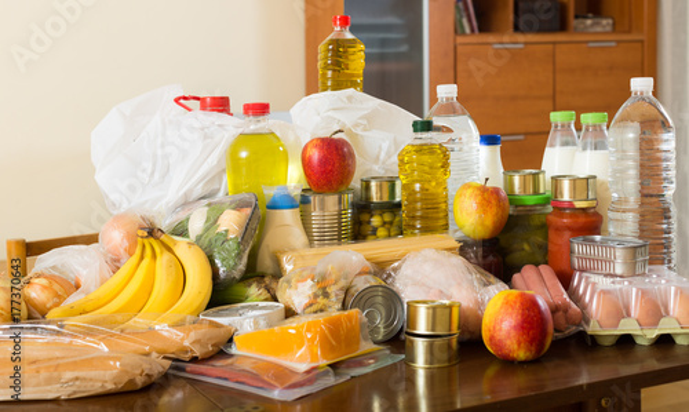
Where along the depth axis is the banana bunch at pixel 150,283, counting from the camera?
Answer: Approximately 1.26 m
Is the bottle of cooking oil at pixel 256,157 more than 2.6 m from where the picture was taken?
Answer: No
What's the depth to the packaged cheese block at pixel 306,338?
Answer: Approximately 1.12 m
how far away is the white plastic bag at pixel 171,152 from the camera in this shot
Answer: Approximately 1.56 m
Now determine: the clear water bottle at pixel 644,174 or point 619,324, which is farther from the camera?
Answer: The clear water bottle at pixel 644,174
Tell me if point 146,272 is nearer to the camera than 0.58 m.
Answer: No
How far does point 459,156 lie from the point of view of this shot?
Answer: Approximately 1.56 m
